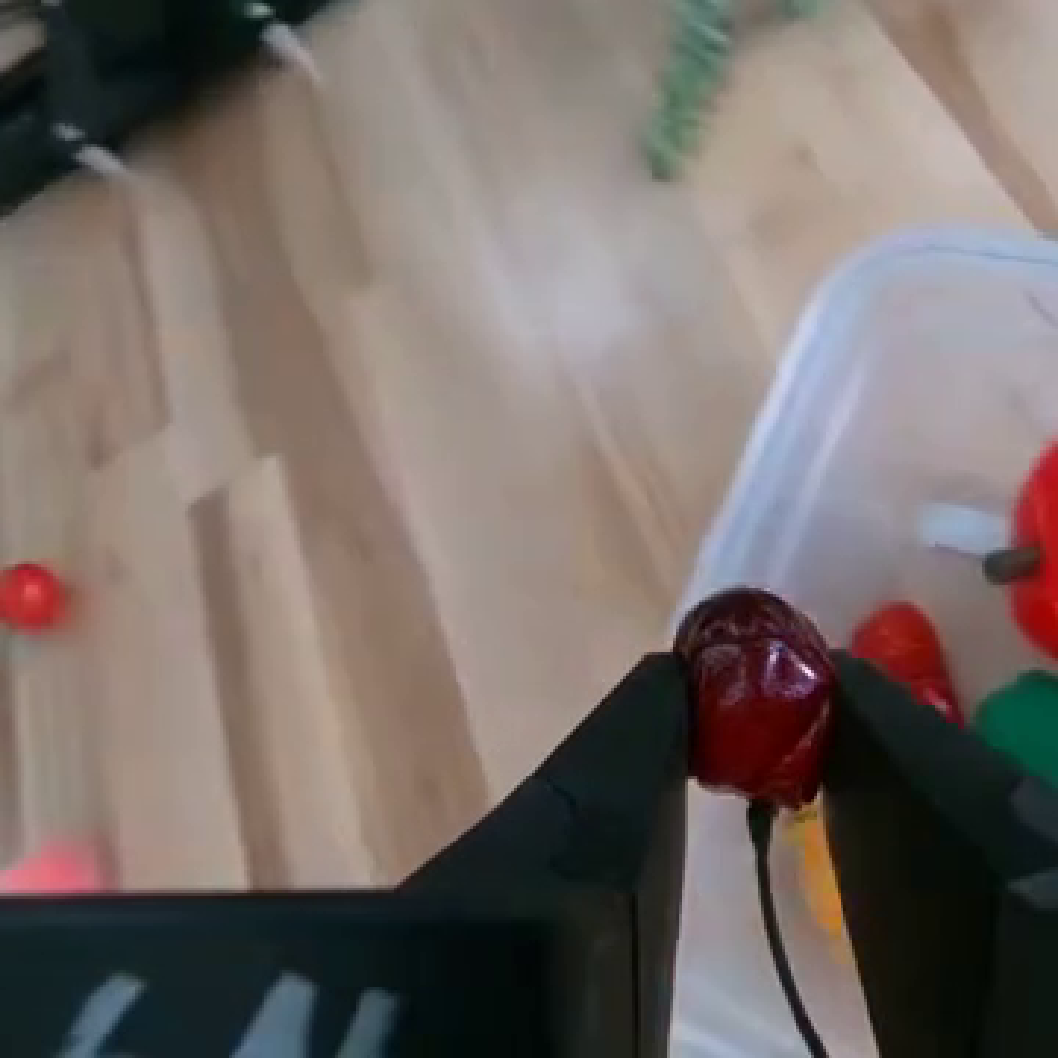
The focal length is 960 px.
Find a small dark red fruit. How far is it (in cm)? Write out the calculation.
Position in the image: (747, 645)
Edge pixels: (753, 589), (753, 797)
Span in pixels = 797 - 589 = 208 px
Real span ≈ 2.3 cm
Distance from the camera = focal length × real span / span in pixels = 960 × 2.3 / 208 = 10.6 cm
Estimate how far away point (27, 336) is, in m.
0.44
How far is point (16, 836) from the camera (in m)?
0.34
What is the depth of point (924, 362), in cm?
29.4
